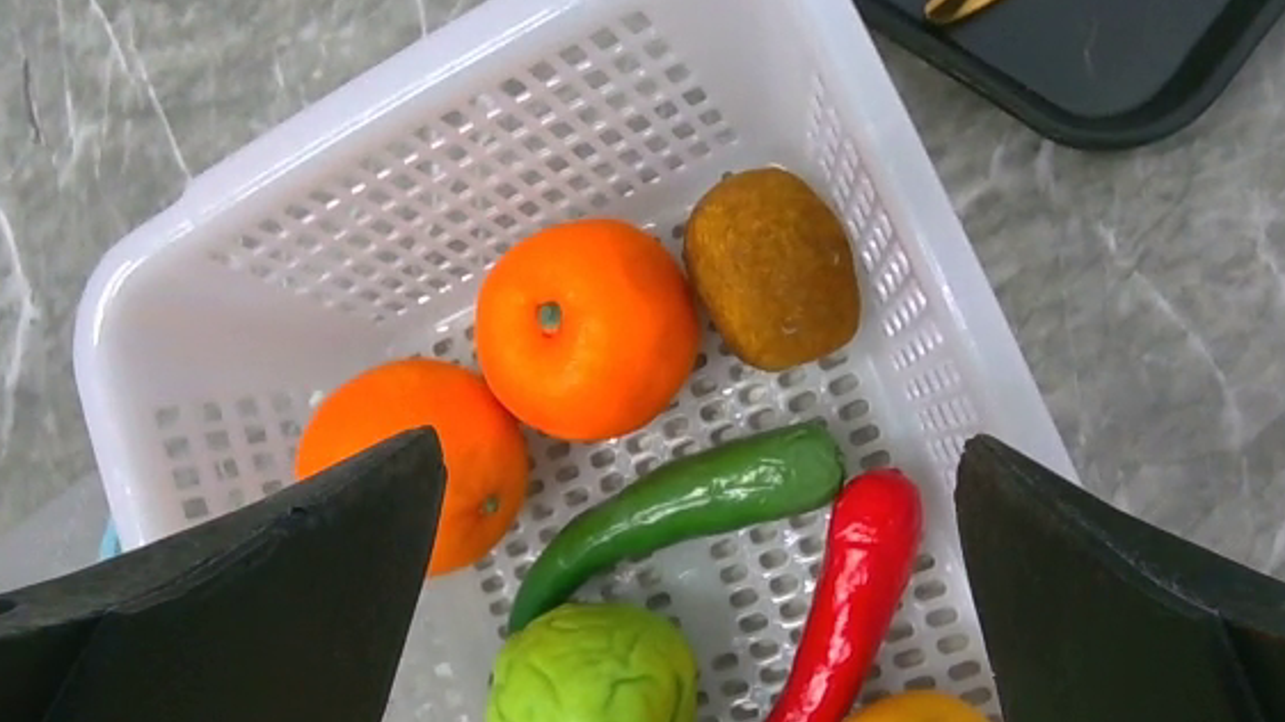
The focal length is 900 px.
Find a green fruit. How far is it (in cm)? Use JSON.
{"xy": [593, 695], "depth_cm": 27.1}
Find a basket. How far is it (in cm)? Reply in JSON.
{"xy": [698, 51], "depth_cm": 26.7}
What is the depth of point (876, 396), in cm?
31.2
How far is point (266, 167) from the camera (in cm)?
26.4
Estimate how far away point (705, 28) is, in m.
0.257
